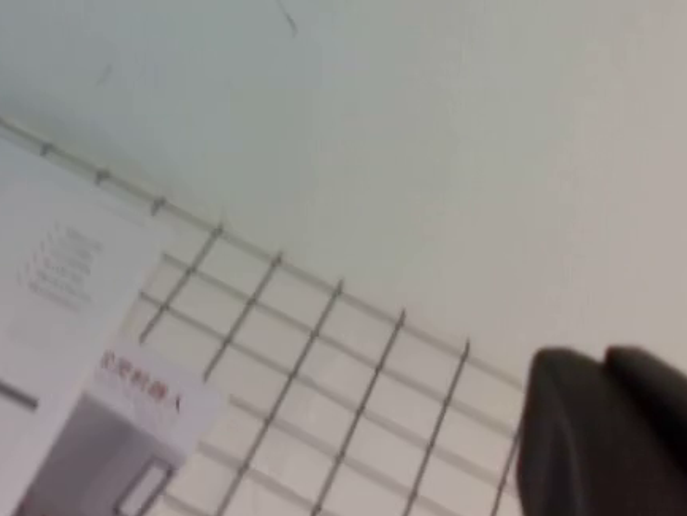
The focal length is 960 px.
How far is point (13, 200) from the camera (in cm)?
65.7
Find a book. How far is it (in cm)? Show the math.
Pixel: (138, 424)
Endpoints: (66, 426), (169, 482)
Size in the image = √((169 − 66)² + (482 − 426)²) = 117 px
Real size ≈ 6.7 cm
Distance from the camera = focal length × real size / size in the image = 960 × 6.7 / 117 = 55.0 cm
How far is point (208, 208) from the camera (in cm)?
69.0
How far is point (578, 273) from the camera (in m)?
0.593
